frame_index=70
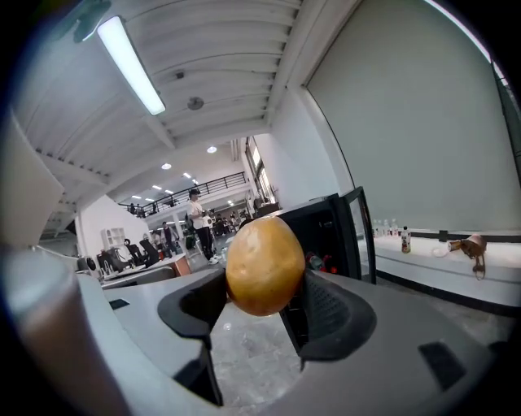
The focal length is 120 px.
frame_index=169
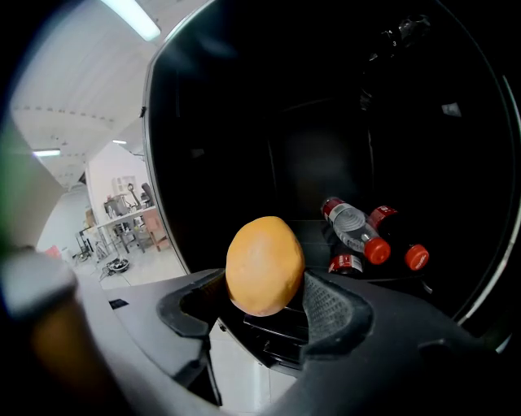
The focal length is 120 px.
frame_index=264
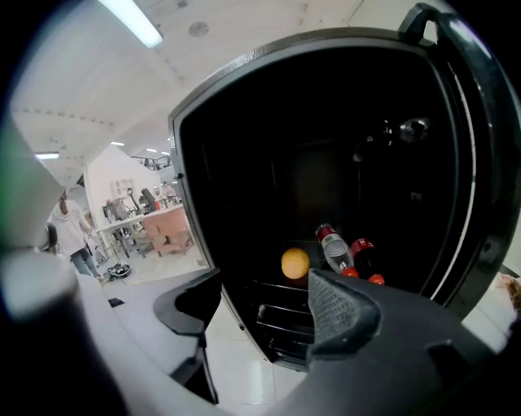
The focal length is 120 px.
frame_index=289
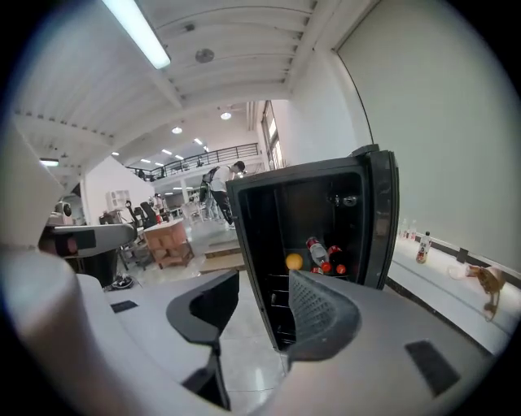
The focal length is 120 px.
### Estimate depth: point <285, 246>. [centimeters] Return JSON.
{"value_cm": 69}

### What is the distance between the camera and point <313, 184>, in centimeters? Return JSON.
{"value_cm": 56}

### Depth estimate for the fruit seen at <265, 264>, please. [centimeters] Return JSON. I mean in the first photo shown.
{"value_cm": 7}

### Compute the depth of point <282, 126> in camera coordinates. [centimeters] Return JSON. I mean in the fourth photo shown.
{"value_cm": 285}

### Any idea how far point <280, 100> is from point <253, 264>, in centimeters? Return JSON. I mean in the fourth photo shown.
{"value_cm": 355}

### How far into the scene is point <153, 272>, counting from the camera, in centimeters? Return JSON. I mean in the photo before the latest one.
{"value_cm": 150}

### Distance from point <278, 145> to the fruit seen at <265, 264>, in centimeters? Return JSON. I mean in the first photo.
{"value_cm": 281}

